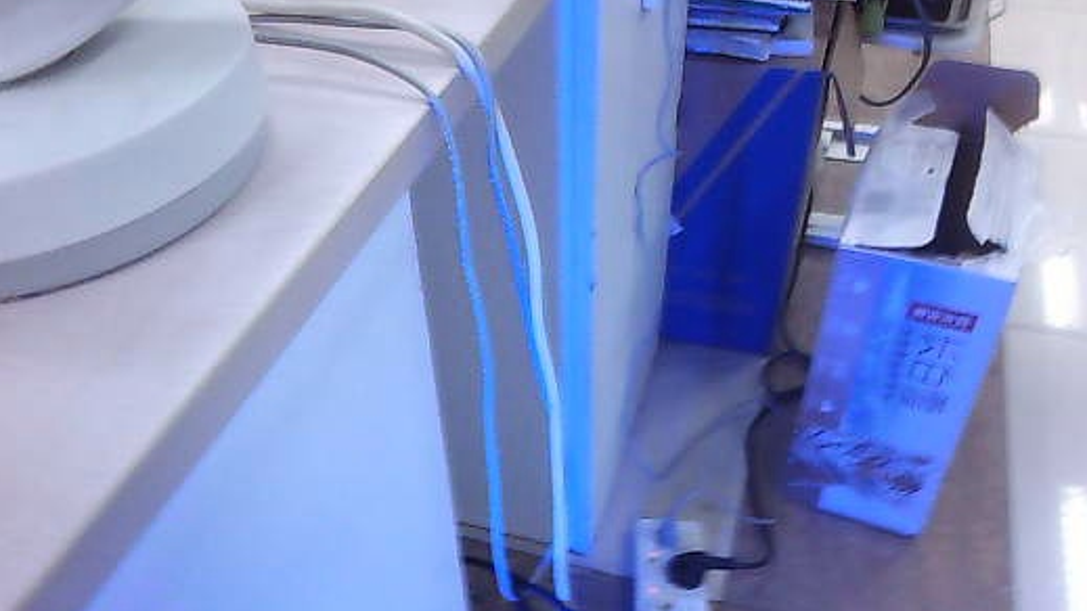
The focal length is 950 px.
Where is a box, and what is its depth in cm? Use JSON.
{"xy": [935, 245], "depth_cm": 93.8}
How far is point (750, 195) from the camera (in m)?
1.278
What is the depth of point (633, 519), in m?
1.219
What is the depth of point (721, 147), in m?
1.242
